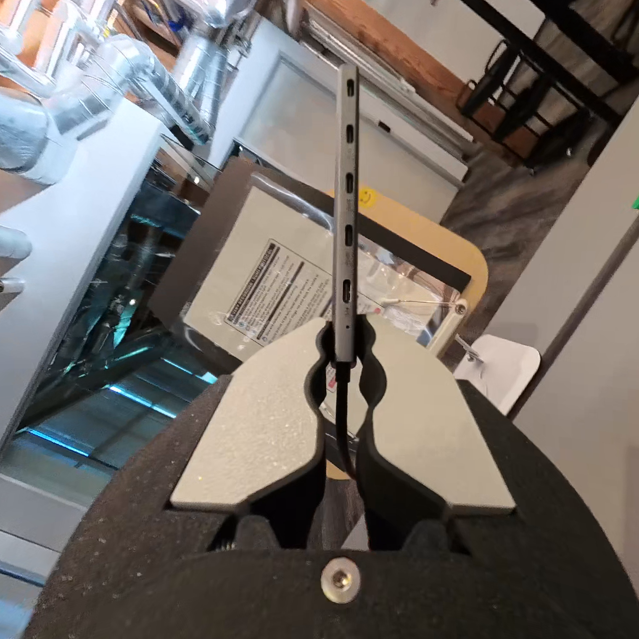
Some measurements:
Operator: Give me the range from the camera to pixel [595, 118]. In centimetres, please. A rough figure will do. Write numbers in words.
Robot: Two hundred two centimetres.
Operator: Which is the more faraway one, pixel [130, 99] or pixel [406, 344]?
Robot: Pixel [130, 99].
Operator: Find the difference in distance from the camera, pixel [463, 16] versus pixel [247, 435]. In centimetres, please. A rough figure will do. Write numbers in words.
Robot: Four hundred twenty-one centimetres.
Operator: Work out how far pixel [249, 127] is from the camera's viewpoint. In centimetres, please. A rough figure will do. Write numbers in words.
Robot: Three hundred eighty-seven centimetres.
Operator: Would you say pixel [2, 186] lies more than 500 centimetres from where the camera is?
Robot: No.
